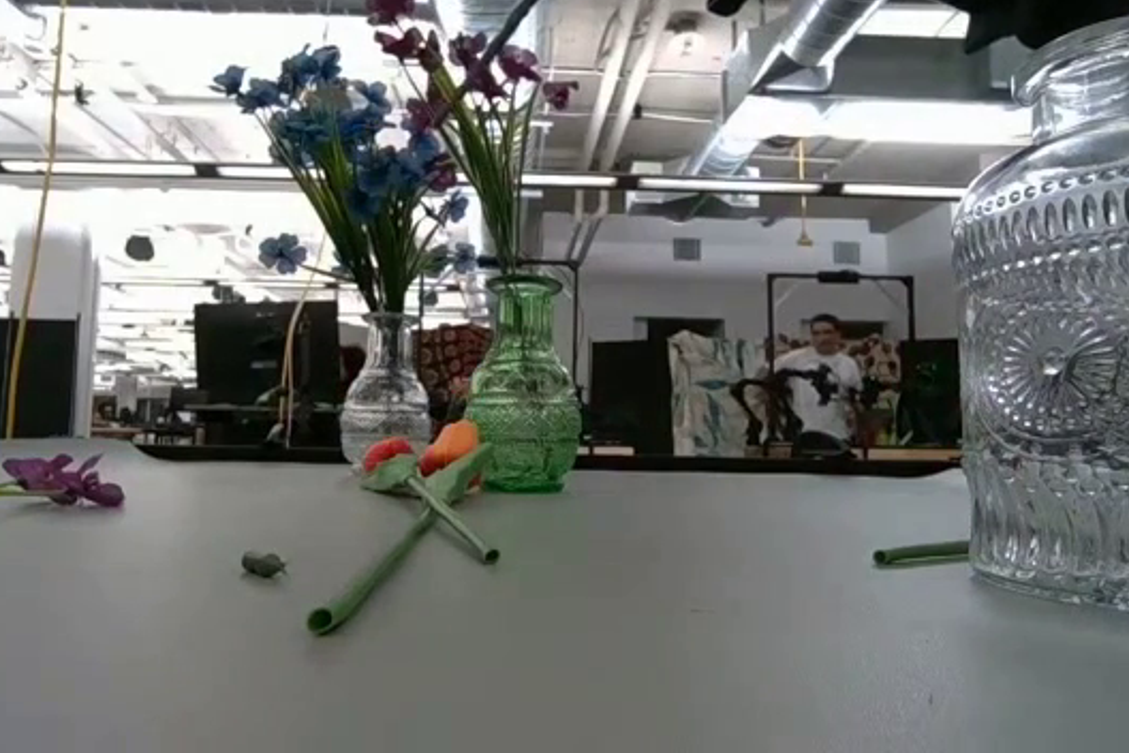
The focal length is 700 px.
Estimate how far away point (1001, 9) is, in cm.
35.9
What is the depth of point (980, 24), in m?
0.37
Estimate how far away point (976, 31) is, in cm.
37.4
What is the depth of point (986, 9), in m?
0.37
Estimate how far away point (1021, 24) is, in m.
0.37
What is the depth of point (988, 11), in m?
0.37
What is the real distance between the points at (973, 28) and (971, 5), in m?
0.01
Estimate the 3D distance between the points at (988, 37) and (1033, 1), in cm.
2.3
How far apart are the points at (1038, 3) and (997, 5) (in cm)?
1.8
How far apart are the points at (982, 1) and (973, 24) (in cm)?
1.2
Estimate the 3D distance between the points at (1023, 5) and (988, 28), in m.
0.02
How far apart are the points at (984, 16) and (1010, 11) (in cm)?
1.9
